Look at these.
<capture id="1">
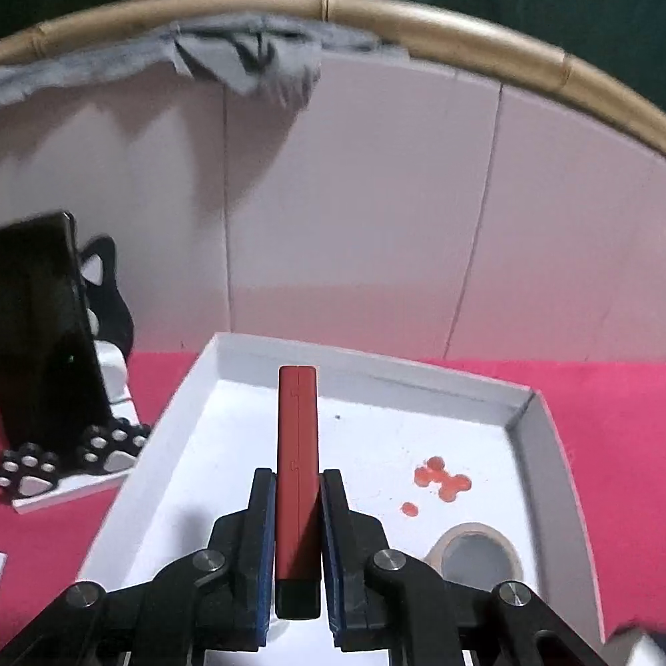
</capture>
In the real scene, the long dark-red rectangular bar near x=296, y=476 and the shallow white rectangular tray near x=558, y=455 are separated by 20.9cm, point to point.
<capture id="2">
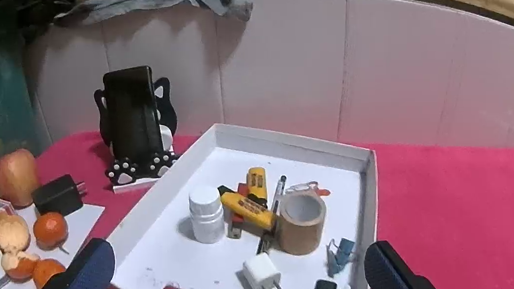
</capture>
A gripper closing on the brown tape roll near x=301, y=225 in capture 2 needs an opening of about 4.8cm.
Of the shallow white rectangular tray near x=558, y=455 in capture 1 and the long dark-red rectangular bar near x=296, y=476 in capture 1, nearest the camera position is the long dark-red rectangular bar.
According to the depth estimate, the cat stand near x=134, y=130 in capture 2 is 40.7cm from the camera.
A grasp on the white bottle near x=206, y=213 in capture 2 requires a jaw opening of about 3.4cm.
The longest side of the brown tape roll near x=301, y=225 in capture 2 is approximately 6.9cm.
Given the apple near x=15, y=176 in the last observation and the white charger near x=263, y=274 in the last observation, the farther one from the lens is the apple.
